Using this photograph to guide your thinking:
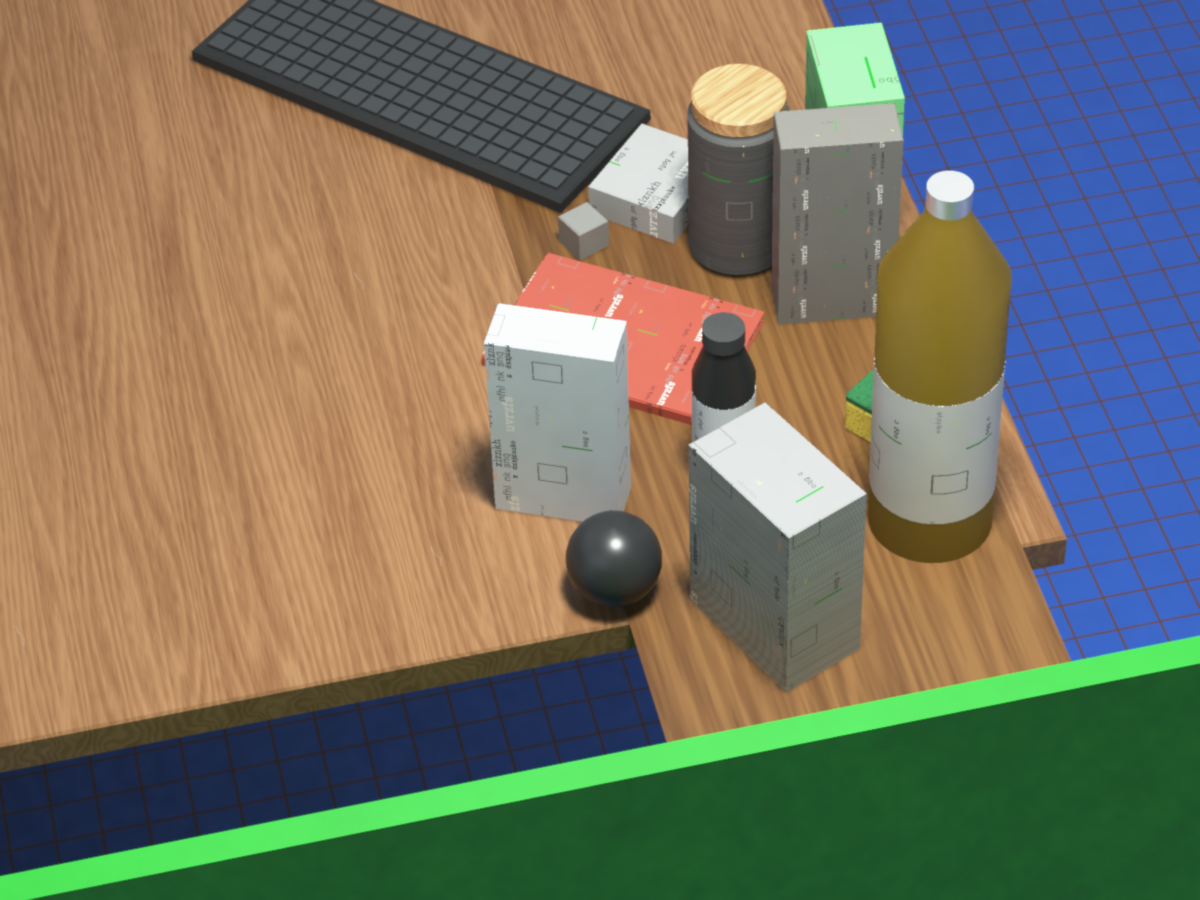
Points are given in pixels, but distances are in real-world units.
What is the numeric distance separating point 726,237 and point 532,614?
366 mm

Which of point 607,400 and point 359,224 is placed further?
point 359,224

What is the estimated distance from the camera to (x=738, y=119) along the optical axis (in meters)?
2.544

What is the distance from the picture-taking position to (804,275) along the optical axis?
2.580m

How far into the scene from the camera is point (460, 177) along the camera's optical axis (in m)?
2.740

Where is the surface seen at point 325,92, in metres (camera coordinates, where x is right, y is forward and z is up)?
(-0.219, 2.790, 0.285)

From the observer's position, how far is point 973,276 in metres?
2.270

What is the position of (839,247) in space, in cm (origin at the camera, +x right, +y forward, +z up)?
(17.5, 256.2, 14.8)

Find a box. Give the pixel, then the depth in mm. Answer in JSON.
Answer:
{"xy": [776, 546], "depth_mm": 2273}

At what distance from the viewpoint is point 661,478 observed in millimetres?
2506

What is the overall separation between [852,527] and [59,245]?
0.739 meters

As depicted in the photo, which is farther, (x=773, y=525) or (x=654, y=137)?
(x=654, y=137)

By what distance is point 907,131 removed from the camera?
4075mm

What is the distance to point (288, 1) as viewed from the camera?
287.2 centimetres

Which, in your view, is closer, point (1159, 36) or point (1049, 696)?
point (1049, 696)

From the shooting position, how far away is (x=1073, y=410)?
3.750 m

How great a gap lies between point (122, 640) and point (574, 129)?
0.597 metres

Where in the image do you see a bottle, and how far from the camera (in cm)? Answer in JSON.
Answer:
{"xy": [938, 380], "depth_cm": 231.4}

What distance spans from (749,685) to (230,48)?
0.780m
